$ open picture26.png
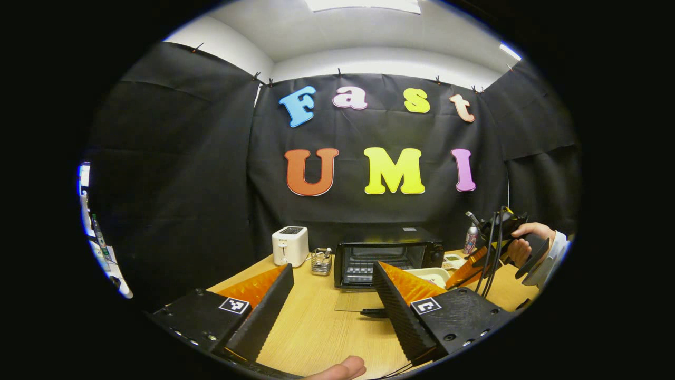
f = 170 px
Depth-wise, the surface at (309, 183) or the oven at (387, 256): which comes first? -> the oven at (387, 256)
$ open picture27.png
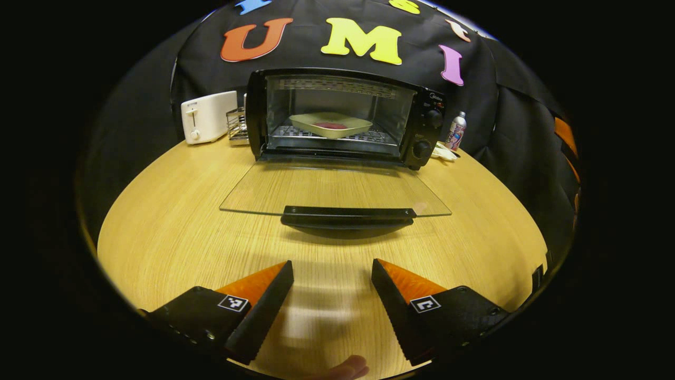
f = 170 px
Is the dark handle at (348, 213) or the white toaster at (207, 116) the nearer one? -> the dark handle
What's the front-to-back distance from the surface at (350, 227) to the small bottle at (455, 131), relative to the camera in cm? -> 32.2cm
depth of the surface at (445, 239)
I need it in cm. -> 18.3cm
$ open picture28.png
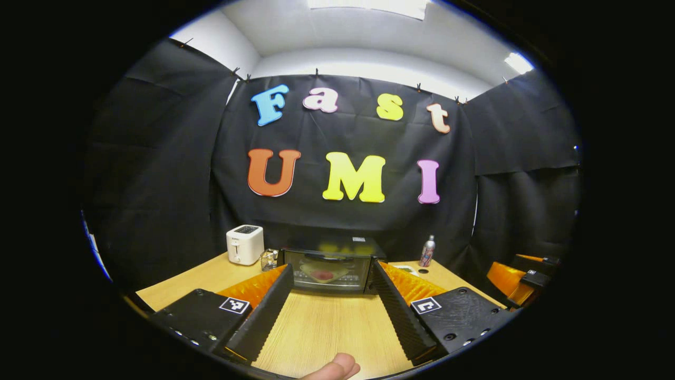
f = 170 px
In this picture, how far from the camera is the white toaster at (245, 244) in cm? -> 57.4cm
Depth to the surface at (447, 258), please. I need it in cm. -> 87.5cm
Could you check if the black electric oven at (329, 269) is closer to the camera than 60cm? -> yes
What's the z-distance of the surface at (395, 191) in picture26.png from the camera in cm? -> 86.3cm
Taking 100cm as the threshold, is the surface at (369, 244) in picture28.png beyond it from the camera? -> no
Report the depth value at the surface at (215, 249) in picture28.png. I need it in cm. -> 79.3cm
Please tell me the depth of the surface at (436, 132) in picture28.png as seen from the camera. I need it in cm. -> 92.1cm
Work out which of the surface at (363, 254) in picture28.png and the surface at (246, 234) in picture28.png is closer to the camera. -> the surface at (363, 254) in picture28.png
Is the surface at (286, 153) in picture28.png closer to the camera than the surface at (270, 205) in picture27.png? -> no
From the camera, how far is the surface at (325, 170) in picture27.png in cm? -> 28.7cm
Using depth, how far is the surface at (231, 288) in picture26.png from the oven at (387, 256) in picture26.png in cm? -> 66.2cm
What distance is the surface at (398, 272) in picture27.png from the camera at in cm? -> 11.4cm
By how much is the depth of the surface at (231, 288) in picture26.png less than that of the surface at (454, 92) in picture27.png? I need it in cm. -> 43.2cm
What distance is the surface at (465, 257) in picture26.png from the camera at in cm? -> 55.9cm
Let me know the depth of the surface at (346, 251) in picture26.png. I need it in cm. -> 47.5cm
